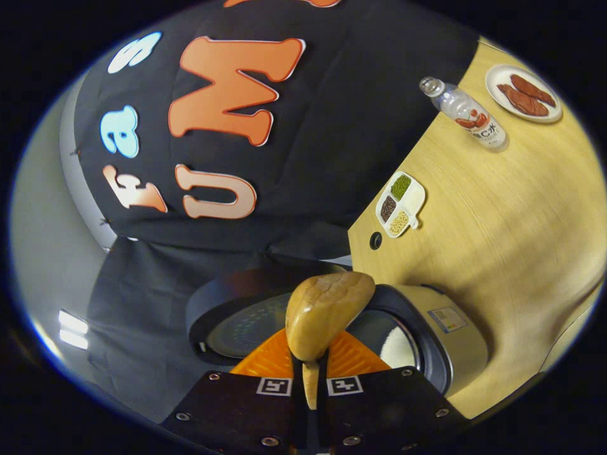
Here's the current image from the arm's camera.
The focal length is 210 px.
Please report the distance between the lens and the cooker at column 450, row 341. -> 5.4 in
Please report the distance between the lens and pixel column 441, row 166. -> 14.1 in
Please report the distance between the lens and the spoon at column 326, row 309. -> 3.1 in
